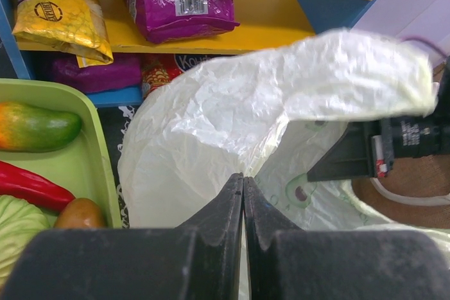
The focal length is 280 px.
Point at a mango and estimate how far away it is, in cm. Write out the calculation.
Position in the image: (27, 126)
Edge pixels: (29, 151), (31, 104)
Size in the image = sqrt((31 - 29)^2 + (151 - 104)^2) = 47 px
True size: about 6.3 cm
Depth = focal length * true size / size in the image = 280 * 6.3 / 47 = 37.5 cm
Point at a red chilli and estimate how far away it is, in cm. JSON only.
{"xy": [18, 185], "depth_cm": 33.4}
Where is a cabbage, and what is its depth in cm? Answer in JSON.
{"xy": [1, 243], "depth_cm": 27.2}
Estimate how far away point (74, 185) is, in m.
0.392
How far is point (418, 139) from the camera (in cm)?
31.8
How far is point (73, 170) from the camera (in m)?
0.400
